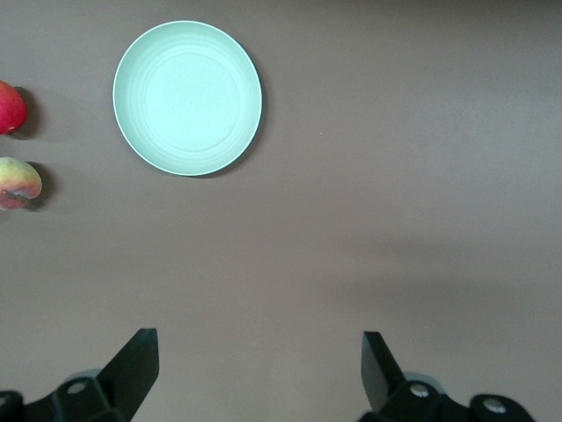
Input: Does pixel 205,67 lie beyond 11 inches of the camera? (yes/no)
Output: Yes
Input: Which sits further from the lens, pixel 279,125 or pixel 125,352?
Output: pixel 279,125
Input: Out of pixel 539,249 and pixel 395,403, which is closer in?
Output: pixel 395,403
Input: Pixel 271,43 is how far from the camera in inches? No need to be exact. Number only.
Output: 21
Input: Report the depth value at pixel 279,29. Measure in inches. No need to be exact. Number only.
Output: 21
